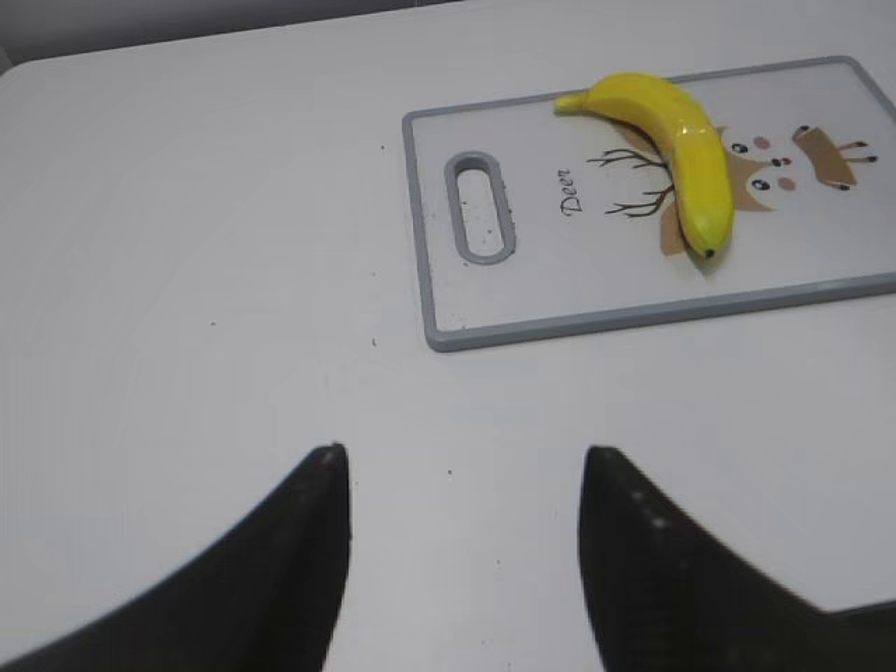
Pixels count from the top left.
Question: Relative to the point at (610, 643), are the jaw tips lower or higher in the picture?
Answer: higher

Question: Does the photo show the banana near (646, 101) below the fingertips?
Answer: no

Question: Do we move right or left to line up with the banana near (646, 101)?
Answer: right

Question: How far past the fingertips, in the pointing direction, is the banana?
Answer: 42.0 centimeters

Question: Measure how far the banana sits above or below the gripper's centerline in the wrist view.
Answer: up by 4.3 centimeters

